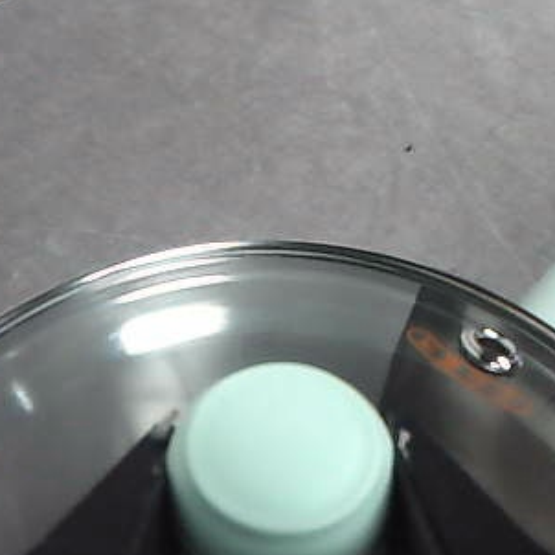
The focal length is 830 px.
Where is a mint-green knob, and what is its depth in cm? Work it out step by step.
Location: (278, 460)
Edge pixels: (174, 494), (390, 463)
Apparent size = √((390 − 174)² + (494 − 463)²) = 218 px
Physical size ≈ 2.7 cm
Depth = focal length × physical size ÷ apparent size = 830 × 2.7 ÷ 218 = 10.3 cm
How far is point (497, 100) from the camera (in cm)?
48.6
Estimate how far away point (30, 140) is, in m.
0.443
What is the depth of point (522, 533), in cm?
8.7
